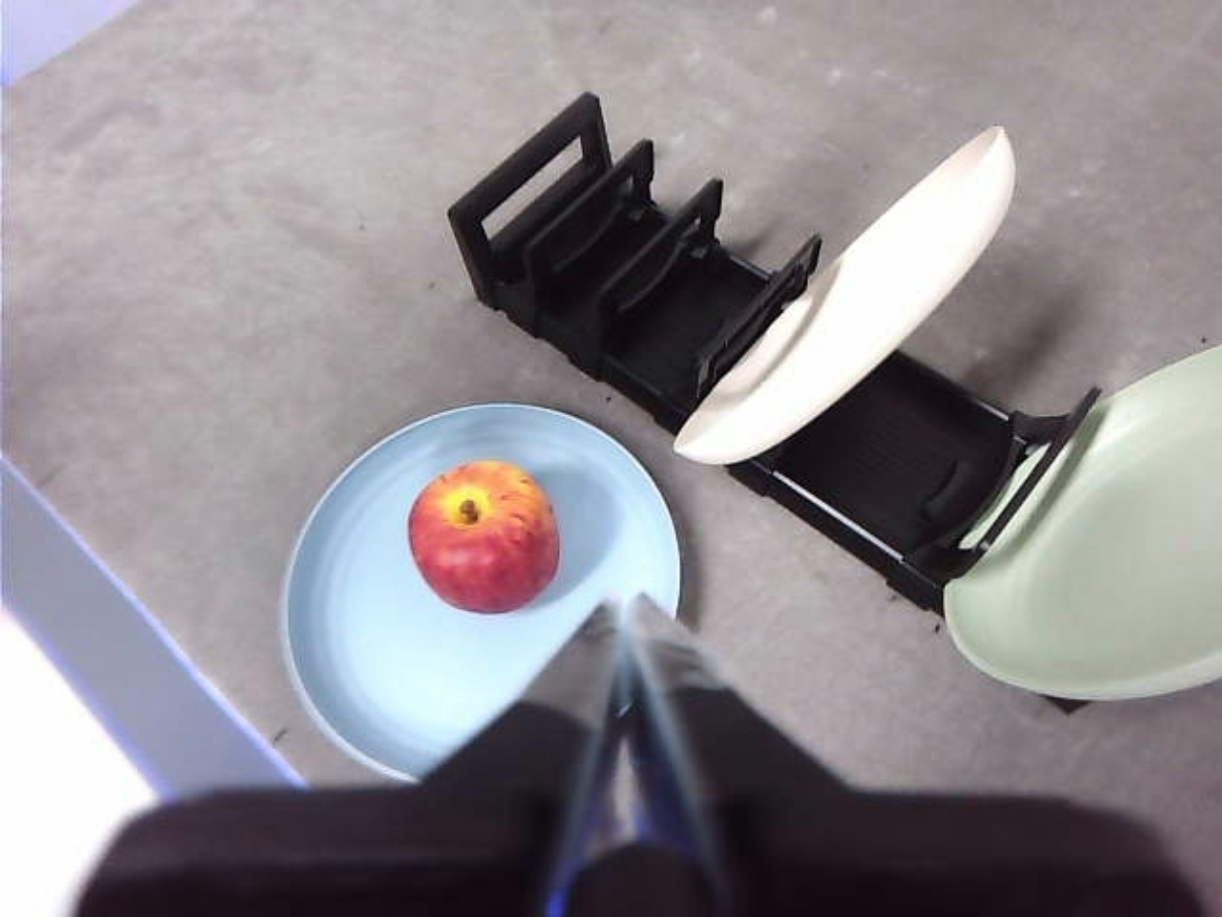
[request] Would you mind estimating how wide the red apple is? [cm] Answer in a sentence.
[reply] It measures about 6.6 cm.
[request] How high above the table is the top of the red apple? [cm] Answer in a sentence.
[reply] Its top is 7.5 cm up.
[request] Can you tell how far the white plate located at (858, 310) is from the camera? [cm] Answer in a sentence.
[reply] That's 30.6 cm.
